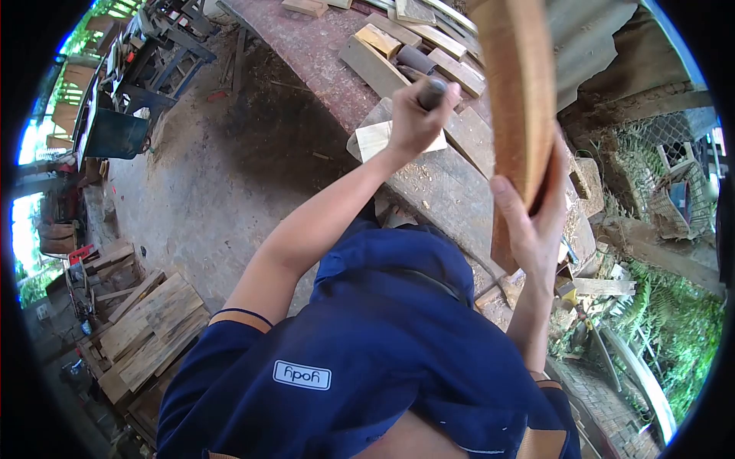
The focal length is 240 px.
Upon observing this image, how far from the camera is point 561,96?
0.709m

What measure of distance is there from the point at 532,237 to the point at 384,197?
3.571 ft

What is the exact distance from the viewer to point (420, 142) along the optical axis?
0.878 ft

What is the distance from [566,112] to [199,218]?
8.596 ft

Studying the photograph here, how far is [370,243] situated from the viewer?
1.236 feet

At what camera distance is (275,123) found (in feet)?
3.940

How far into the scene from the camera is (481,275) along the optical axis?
0.629m

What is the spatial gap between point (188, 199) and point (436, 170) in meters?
1.667

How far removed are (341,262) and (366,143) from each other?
24.5 cm

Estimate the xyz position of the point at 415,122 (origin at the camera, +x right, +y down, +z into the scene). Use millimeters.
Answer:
(48, -128, 253)

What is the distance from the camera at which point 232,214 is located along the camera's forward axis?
1270 mm

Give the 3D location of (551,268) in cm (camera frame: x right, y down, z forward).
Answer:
(18.1, 3.8, 19.0)

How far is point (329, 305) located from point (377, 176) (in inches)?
6.51

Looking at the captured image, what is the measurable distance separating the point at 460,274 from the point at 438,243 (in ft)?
0.213

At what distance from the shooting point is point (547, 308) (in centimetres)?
21.1

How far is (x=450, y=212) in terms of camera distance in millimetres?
473

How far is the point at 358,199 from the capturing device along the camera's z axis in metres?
0.294

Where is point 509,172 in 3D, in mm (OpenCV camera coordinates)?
(116, -51, 174)
